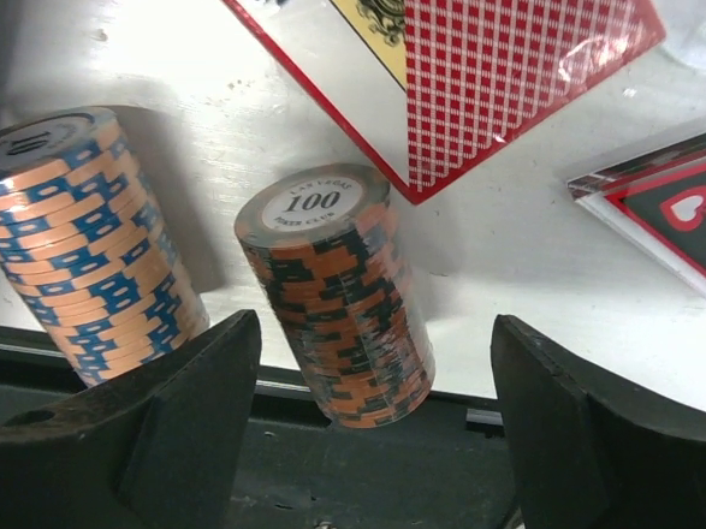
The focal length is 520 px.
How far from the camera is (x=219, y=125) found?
141mm

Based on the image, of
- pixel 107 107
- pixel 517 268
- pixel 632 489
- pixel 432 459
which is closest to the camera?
pixel 632 489

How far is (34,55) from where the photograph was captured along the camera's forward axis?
13.3cm

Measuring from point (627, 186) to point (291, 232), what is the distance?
0.292 ft

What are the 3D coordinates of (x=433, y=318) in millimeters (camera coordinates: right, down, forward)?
(28, 18, 179)

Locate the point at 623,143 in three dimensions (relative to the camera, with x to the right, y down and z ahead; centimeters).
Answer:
(7.3, -3.2, 13.5)

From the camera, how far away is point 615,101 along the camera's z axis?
12.8 cm

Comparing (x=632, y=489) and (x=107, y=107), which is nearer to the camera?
(x=632, y=489)

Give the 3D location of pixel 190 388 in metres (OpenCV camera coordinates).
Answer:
(-0.029, 0.022, 0.097)

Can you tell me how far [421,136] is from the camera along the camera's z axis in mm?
117

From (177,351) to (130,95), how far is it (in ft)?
0.23

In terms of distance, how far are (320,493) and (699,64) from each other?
9.00 inches

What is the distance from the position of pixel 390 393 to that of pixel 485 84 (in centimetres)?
8.4

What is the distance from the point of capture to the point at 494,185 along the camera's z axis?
14.5 centimetres

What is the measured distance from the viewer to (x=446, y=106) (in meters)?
0.11

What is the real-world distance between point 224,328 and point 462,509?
186 millimetres

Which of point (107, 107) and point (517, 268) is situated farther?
point (517, 268)

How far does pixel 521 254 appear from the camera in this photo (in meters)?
0.16

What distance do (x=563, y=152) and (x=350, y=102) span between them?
0.205 ft

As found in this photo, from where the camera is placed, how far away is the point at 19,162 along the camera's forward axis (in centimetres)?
11.6

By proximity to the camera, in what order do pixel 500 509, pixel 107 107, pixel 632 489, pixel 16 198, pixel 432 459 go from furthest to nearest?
pixel 500 509
pixel 432 459
pixel 107 107
pixel 16 198
pixel 632 489

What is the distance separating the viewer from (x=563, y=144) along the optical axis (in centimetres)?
13.6

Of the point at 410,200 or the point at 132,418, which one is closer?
the point at 132,418
